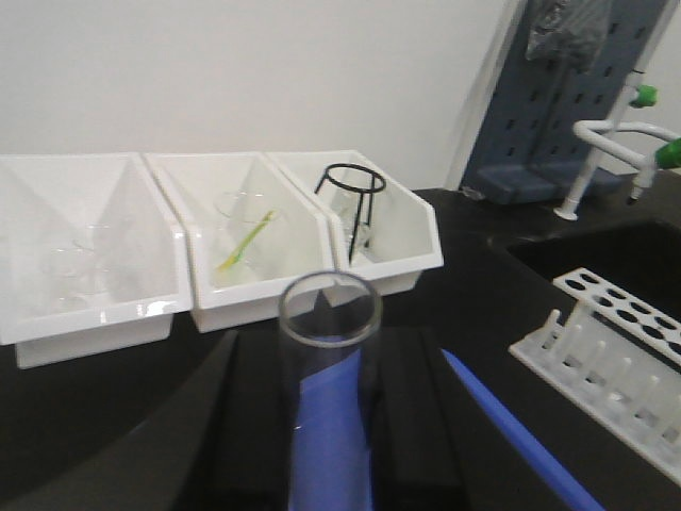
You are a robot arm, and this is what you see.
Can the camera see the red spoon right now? no
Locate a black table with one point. (479,281)
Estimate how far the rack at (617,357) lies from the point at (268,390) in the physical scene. About 56.4 centimetres.
